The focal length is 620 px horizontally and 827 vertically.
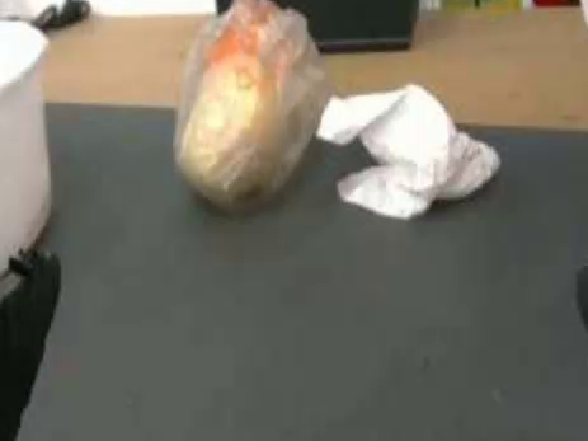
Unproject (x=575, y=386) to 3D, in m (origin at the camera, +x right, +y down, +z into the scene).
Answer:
(0.122, 0.055, 0.269)

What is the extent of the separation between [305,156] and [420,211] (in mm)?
110

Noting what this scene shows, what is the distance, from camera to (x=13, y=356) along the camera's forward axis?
0.101 m

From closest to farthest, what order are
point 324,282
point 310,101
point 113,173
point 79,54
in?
point 324,282 < point 310,101 < point 113,173 < point 79,54

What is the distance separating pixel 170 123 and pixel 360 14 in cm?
21.0

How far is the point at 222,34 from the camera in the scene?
42.7 cm

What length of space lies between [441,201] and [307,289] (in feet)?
0.363

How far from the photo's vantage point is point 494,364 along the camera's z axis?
0.284 meters

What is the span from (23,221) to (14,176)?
26mm

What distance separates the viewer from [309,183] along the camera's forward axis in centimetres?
42.9

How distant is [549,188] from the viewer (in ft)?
1.297

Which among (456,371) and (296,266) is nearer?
(456,371)

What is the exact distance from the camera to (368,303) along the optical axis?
1.058 ft

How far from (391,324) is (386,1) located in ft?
1.218

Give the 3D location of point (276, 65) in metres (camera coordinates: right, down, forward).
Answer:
(-0.012, -0.074, 0.405)

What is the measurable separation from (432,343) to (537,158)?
0.587 ft

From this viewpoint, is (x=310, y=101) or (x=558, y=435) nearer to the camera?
(x=558, y=435)

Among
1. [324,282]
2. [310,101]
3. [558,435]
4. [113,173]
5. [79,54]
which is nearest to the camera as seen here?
[558,435]

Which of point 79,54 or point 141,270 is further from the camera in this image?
point 79,54

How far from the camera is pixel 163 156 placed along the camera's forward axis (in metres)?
0.501

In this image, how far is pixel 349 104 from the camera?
1.246 feet

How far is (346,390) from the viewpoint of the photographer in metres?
0.277

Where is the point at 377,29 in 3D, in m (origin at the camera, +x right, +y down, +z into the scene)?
(0.083, -0.141, 0.630)
